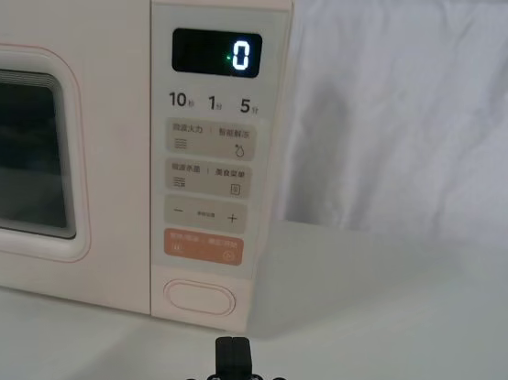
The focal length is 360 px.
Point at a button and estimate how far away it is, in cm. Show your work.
Pixel: (194, 297)
Edges: (163, 291), (234, 303)
Span in the image = √((234 - 163)² + (303 - 291)²) = 72 px
Real span ≈ 5.8 cm
Depth = focal length × real span / span in the image = 360 × 5.8 / 72 = 29.0 cm
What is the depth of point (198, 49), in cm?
21.0
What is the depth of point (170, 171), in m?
0.245
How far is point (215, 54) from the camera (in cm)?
21.0
